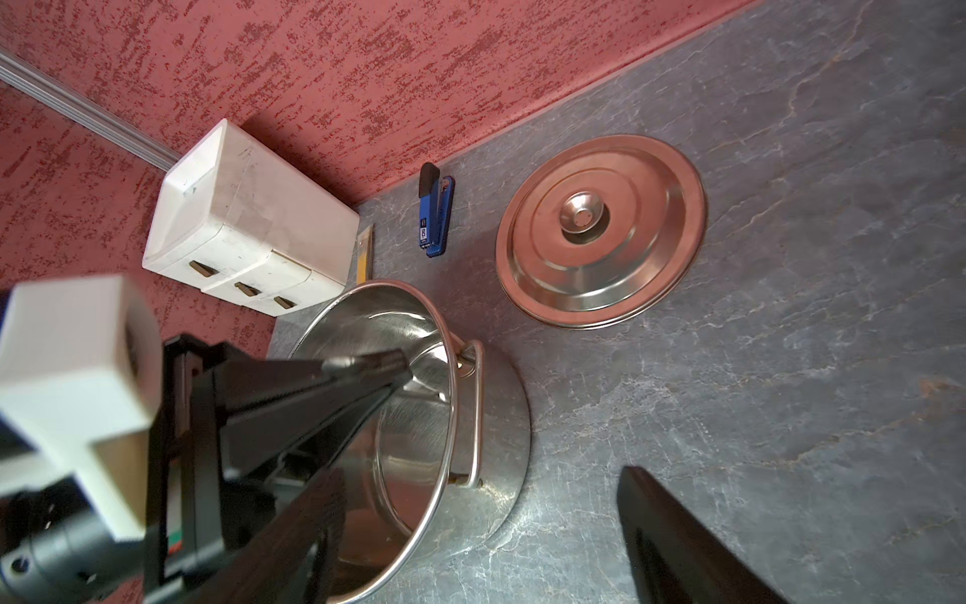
Q1. From the jaws, how far left or right is the lid?
1. 148 mm left
2. 148 mm right
A1. 2. 148 mm right

Q2. How far forward of the tool tip is the lid, along the tool axis?
1. 846 mm
2. 340 mm
3. 536 mm
4. 215 mm
A2. 2. 340 mm

